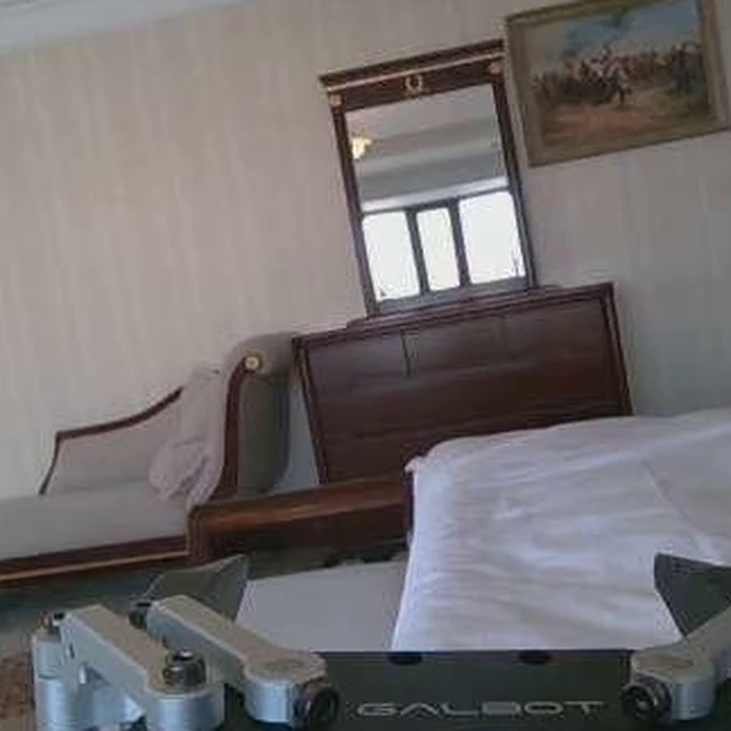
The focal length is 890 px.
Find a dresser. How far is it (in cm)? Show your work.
Position in the image: (408, 381)
Opposite edges: (309, 408), (621, 354)
Apparent span = √((621 - 309)² + (408 - 354)²) = 317 px
Physical span ≈ 113.4 cm
Distance = focal length · physical span / apparent span = 890 · 113.4 / 317 = 318.4 cm
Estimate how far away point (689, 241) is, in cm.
354.6
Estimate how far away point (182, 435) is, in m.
3.335
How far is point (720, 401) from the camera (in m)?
3.579
